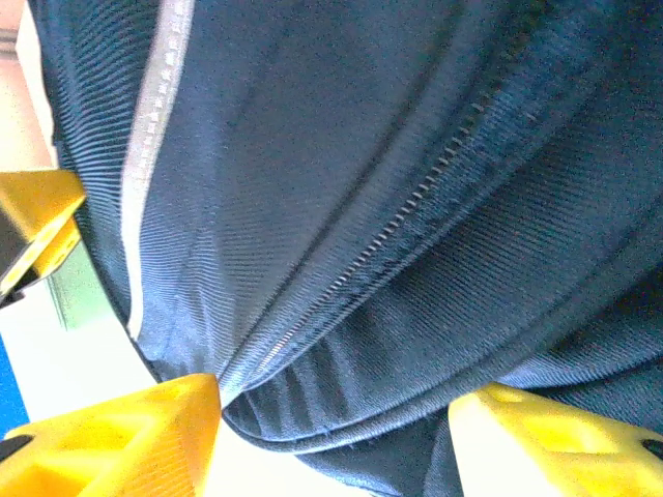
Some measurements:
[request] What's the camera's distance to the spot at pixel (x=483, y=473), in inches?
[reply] 2.9 in
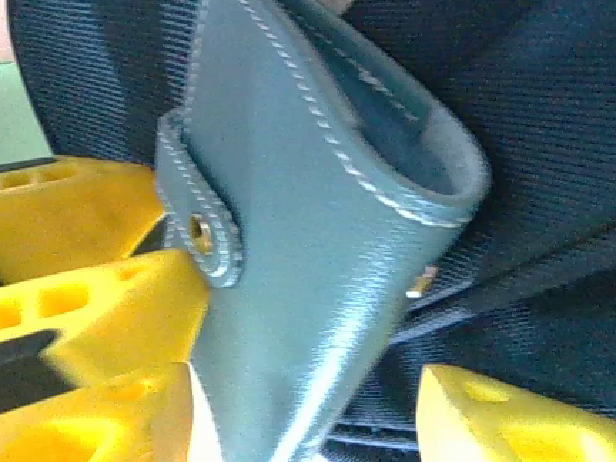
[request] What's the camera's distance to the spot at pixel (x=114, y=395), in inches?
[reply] 3.1 in
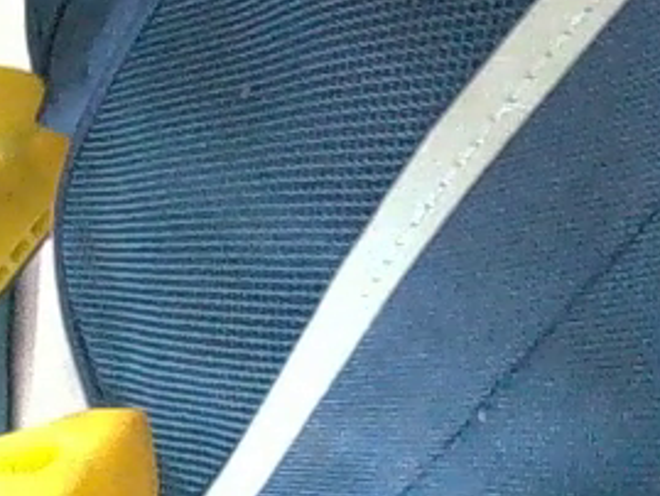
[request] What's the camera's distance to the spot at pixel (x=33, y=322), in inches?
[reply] 18.6 in
